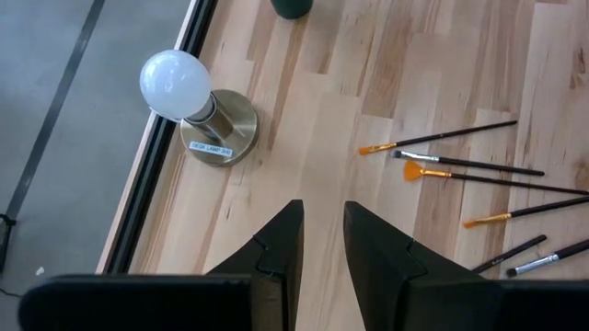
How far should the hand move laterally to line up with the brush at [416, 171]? Right by 12 cm
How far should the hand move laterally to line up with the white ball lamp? Left by 9 cm
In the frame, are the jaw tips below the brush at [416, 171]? Yes
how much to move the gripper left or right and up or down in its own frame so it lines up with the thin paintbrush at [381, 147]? Right by 9 cm; down by 4 cm
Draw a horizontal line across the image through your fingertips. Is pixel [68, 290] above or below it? Below
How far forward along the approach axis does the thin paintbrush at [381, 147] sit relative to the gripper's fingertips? 24 cm
